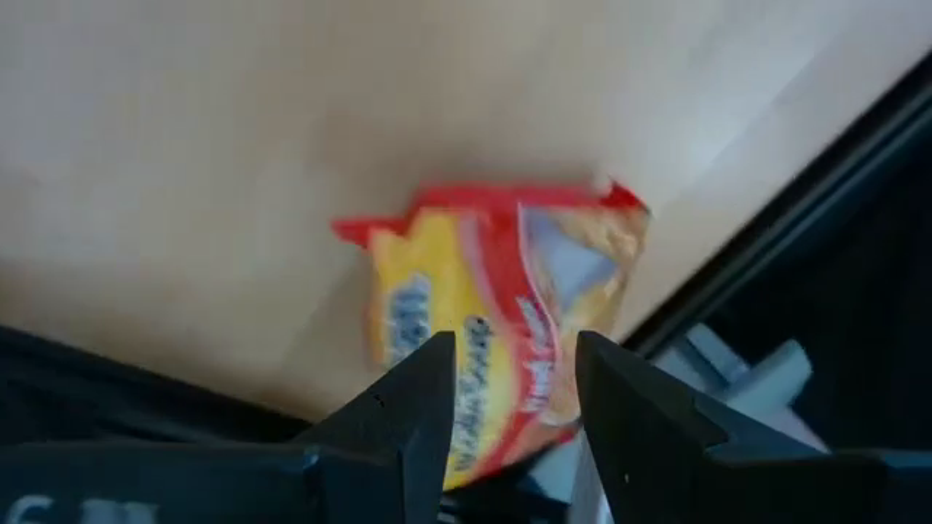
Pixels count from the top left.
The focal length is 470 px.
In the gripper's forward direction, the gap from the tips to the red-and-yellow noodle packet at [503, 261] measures 1.9 in.
